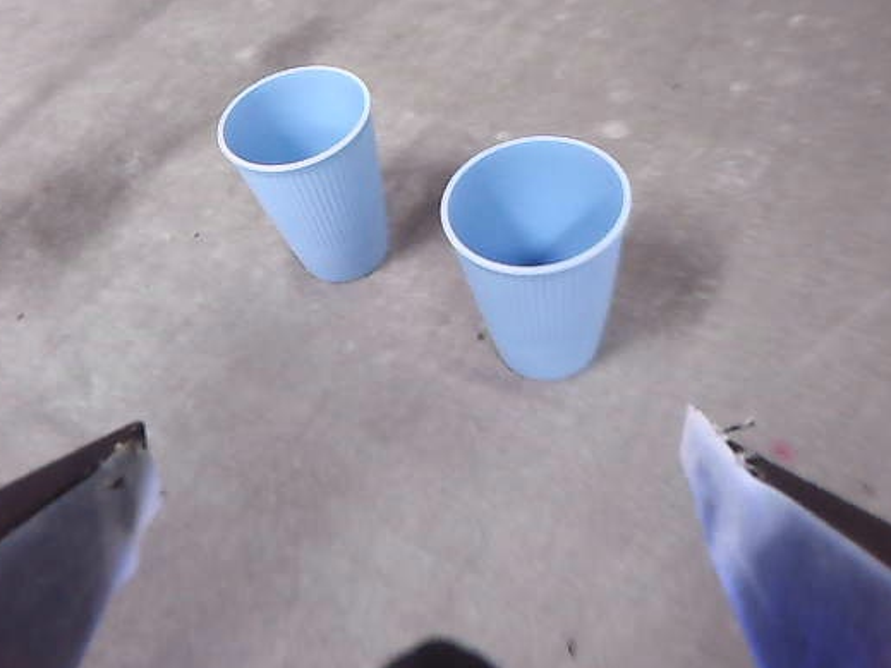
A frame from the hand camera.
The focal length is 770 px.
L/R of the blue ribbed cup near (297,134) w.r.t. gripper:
Left.
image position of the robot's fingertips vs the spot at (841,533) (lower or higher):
Higher.
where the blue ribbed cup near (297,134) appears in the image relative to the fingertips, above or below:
Above.
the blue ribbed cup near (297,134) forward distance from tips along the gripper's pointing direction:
33.5 centimetres.
